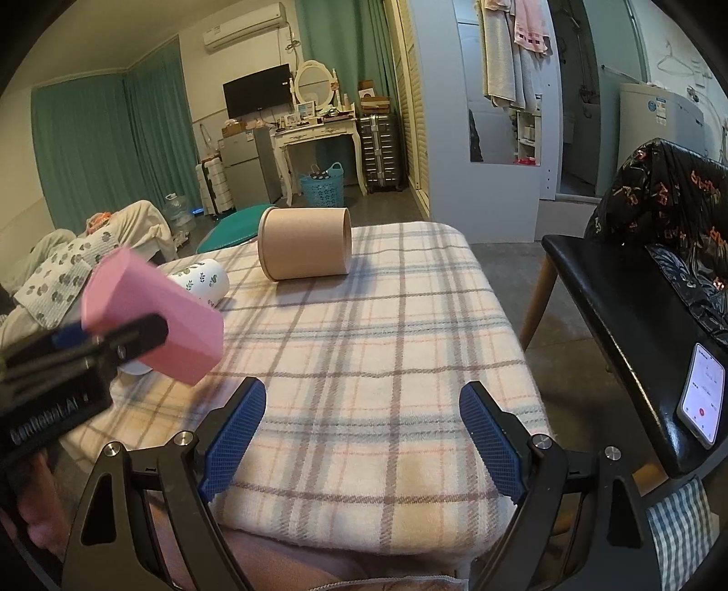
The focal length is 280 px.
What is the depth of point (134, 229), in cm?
117.8
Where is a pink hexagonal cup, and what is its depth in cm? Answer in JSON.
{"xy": [125, 288], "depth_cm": 10.7}
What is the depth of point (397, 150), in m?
2.131
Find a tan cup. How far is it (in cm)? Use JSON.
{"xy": [299, 241], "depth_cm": 27.0}
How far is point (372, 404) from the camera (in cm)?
17.9
